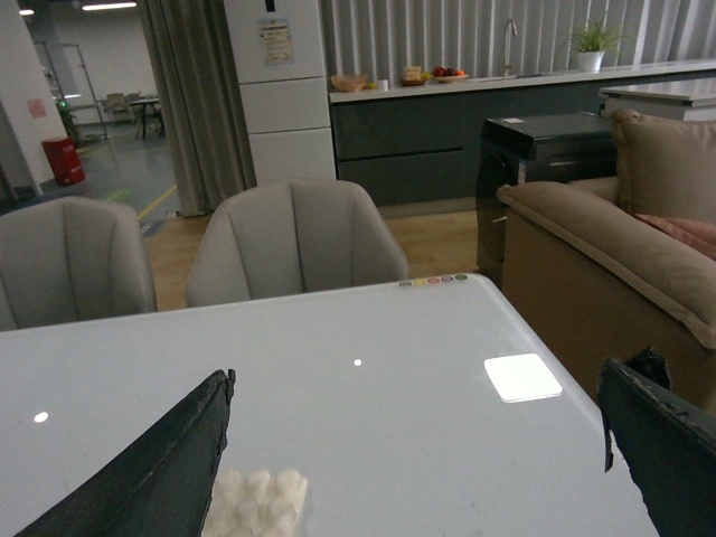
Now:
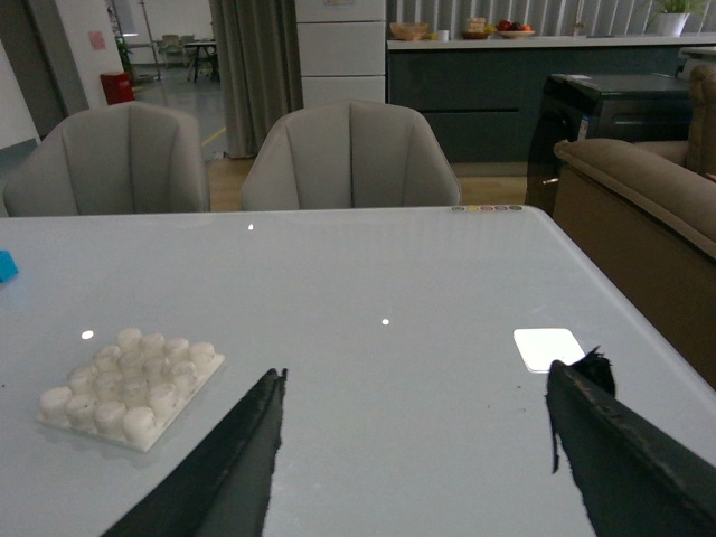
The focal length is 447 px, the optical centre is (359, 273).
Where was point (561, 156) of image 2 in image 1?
[504, 200]
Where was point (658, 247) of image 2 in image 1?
[603, 290]
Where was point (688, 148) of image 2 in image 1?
[618, 184]
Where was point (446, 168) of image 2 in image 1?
[390, 239]
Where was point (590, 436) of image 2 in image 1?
on the gripper
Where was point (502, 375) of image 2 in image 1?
[456, 488]
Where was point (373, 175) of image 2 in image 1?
[320, 250]
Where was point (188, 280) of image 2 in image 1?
[130, 401]
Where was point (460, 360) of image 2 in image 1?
[413, 475]
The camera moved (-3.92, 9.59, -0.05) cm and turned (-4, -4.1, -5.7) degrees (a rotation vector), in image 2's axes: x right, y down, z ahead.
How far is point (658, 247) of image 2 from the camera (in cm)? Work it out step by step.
Same point in image 1: (603, 290)
Lens distortion: small
With the camera's turn undone = (603, 290) rotated by (4, 4.1, 5.7) degrees = (644, 286)
Disparity in y = 286 − 247 = 39 px
Pixels from centre = 286 − 273 = 13 px
Depth = (focal length × move down − pixels from centre × move ahead) / disparity = (447 × 9.59 − 13 × (-0.05)) / 39 = (4286.73 − (-0.65)) / 39 = 4287.38 / 39 = 109.9 cm
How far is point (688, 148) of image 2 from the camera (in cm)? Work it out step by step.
Same point in image 1: (618, 184)
Lens distortion: small
With the camera's turn undone = (618, 184) rotated by (4, 4.1, 5.7) degrees = (677, 176)
Disparity in y = 176 − 148 = 28 px
Pixels from centre = 176 − 273 = -97 px
Depth = (focal length × move down − pixels from centre × move ahead) / disparity = (447 × 9.59 − (-97) × (-0.05)) / 28 = (4286.73 − 4.85) / 28 = 4281.88 / 28 = 152.9 cm
